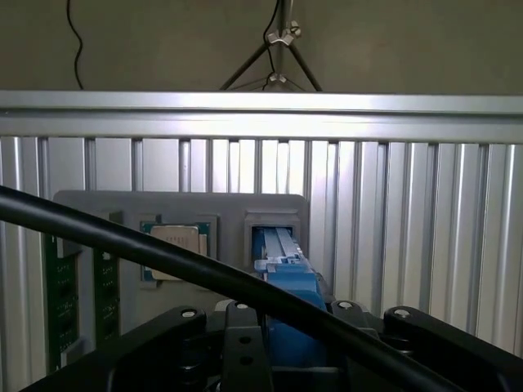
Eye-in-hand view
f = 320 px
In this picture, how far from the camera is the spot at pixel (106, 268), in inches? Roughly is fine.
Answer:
Approx. 10 inches
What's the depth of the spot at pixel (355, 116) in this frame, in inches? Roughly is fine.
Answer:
Approx. 10 inches
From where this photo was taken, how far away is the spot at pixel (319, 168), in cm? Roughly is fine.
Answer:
Approx. 26 centimetres
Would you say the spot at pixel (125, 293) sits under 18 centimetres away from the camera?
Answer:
No
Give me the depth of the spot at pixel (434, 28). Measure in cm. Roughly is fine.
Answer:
Approx. 109 centimetres
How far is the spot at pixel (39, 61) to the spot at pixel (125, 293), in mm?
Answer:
Approx. 1195 millimetres
